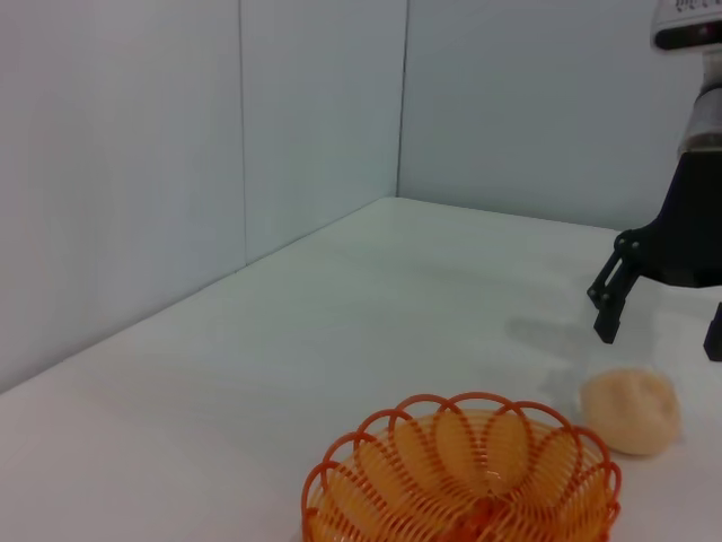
### Estimate the camera's range to the pastry. (in mm) Answer in a sentence.
Along the camera's viewing axis, the pastry is 439 mm out.

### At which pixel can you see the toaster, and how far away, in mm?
I don't see a toaster.

